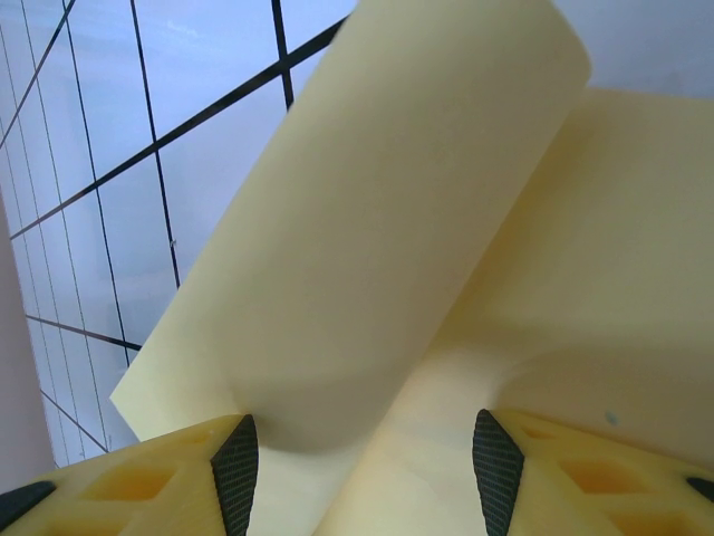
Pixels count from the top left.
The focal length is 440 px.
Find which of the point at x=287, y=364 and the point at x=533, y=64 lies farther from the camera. point at x=287, y=364
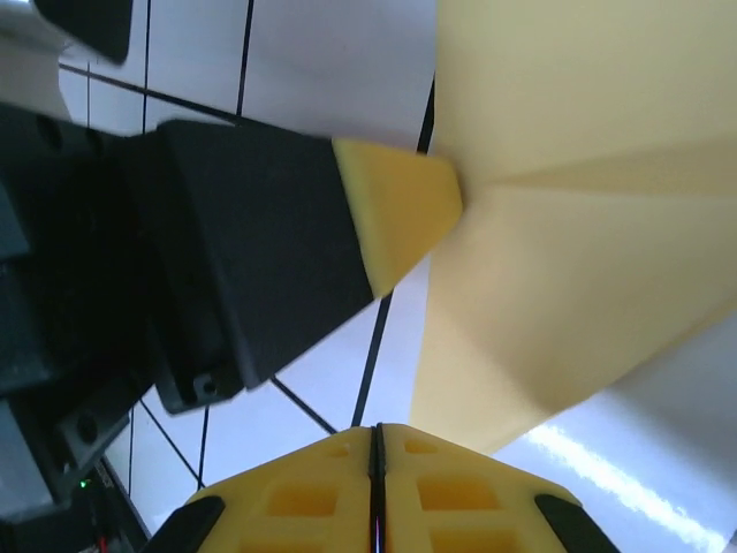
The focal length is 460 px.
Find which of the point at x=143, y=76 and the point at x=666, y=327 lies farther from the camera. point at x=143, y=76
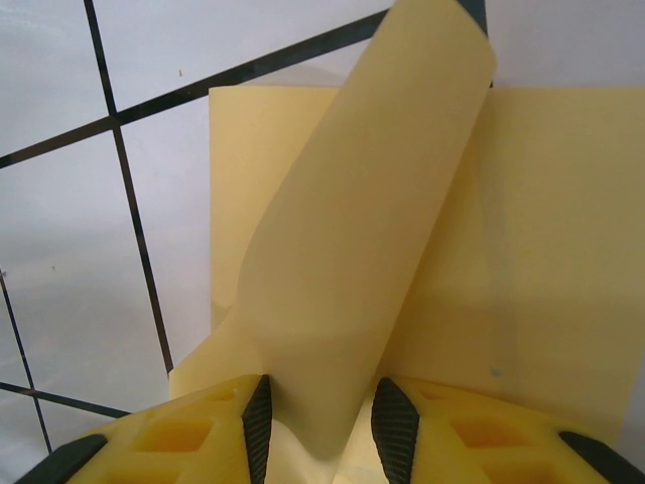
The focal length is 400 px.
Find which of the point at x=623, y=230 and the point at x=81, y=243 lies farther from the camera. point at x=81, y=243
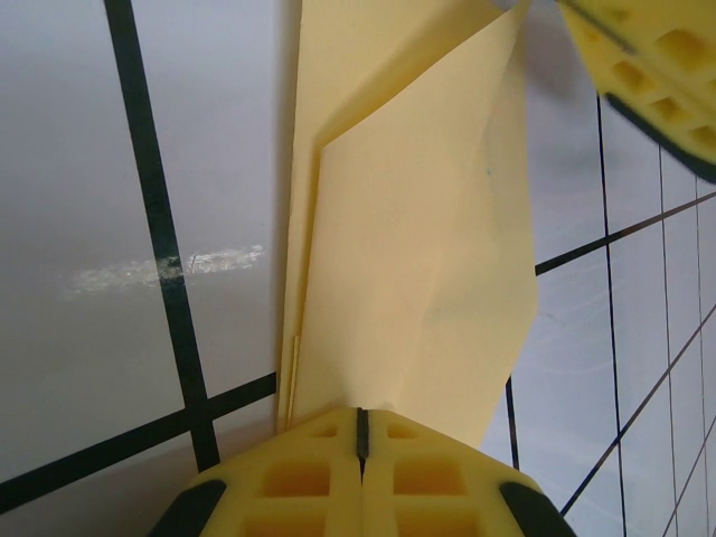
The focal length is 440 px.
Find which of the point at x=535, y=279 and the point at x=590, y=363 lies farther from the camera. point at x=590, y=363
